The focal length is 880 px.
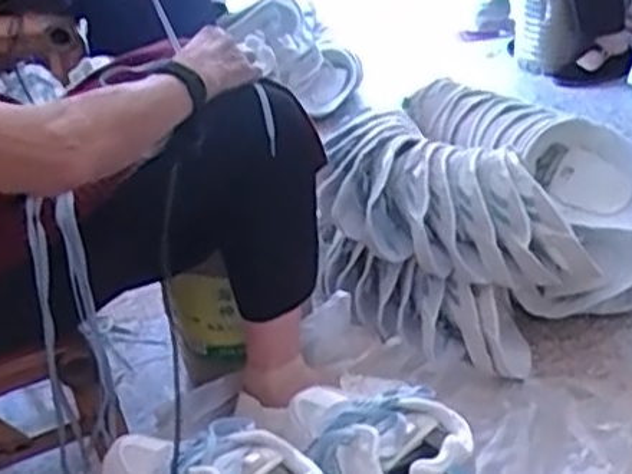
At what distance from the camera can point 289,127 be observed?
1.060 meters

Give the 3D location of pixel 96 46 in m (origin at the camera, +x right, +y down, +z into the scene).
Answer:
(-0.451, -0.392, 1.815)

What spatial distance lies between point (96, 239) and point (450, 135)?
0.729 meters

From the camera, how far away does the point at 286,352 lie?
1151 millimetres

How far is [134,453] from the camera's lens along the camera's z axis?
0.847 meters

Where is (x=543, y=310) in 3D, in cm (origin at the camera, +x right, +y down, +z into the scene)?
(35.4, 11.5, 135.8)

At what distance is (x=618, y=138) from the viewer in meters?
1.350

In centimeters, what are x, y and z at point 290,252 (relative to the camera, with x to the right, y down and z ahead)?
(-3.3, 2.0, 115.6)

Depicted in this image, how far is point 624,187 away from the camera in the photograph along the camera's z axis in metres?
1.326

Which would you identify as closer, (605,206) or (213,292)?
(213,292)

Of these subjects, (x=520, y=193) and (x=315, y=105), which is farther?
(x=315, y=105)

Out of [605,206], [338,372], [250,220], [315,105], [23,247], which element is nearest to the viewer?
[23,247]

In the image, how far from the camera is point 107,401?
101.3 centimetres

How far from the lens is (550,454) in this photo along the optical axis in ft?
3.643

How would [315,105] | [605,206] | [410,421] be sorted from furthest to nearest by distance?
[315,105], [605,206], [410,421]

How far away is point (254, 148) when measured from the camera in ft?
3.415

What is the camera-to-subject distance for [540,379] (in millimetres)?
1244

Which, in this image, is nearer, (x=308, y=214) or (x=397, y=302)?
(x=308, y=214)

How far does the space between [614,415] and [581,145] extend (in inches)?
17.34

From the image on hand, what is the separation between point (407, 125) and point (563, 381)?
46.6 centimetres

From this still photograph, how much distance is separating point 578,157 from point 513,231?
0.226 metres

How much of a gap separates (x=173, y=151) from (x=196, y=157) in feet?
0.093

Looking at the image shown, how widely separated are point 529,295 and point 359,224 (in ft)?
0.927
